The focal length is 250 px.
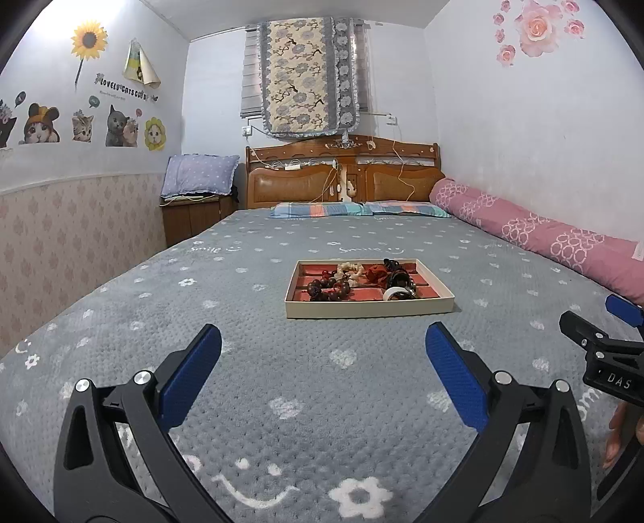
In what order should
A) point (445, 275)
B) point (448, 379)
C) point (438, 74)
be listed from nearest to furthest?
point (448, 379)
point (445, 275)
point (438, 74)

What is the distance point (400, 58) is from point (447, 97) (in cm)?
65.5

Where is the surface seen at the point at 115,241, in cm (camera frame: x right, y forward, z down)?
(-140.5, 126.3, -9.8)

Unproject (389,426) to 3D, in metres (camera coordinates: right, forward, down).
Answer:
(0.074, 0.219, 0.186)

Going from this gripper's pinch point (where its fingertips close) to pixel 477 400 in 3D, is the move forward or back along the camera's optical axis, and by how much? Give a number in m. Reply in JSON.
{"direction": "back", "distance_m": 0.069}

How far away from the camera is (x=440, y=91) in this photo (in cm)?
181.6

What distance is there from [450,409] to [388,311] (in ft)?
0.77

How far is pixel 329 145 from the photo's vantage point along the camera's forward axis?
2.08 metres

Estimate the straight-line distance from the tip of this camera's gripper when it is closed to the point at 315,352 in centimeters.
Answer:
25.5

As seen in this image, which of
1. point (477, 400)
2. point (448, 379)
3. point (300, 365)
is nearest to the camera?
point (477, 400)

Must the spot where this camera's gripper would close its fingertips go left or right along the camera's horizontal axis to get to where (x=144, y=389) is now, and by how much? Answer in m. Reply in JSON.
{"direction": "left", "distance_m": 0.058}

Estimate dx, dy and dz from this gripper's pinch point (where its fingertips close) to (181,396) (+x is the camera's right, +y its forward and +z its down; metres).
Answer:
(-0.050, -0.062, 0.016)

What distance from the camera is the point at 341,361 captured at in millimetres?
339

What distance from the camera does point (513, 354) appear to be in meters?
0.29

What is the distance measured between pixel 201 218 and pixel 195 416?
189.6 cm

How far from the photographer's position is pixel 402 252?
0.87 metres

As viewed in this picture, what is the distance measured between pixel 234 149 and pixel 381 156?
1.37m

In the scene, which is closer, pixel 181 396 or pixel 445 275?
pixel 181 396

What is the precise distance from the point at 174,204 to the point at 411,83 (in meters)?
2.48

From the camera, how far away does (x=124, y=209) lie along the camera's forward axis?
134.9 centimetres

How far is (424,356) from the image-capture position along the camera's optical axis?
332mm

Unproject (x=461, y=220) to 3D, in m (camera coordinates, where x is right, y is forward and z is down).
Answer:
(0.993, 1.568, -0.258)

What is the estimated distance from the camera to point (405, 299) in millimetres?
470

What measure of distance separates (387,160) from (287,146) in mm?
912

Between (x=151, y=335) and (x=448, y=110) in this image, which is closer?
(x=151, y=335)

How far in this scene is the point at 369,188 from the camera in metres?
2.06
